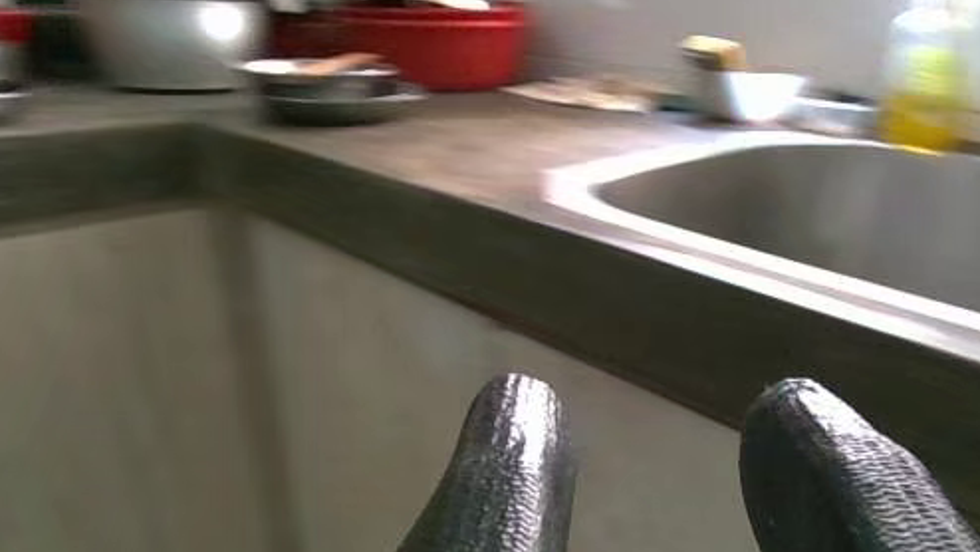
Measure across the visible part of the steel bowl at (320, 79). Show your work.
Real span ~ 14.7 cm
Opposite edges: (248, 77), (397, 83)
Span in pixels = sqrt((397 - 248)**2 + (83 - 77)**2) = 149 px
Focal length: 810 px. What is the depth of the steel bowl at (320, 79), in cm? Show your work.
Distance = focal length * real span / span in pixels = 810 * 14.7 / 149 = 79.9 cm
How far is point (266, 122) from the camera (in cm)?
82.9
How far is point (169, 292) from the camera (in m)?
0.86
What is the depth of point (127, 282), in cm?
82.7
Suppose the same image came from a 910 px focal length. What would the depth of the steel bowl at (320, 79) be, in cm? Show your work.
Distance = focal length * real span / span in pixels = 910 * 14.7 / 149 = 89.8 cm
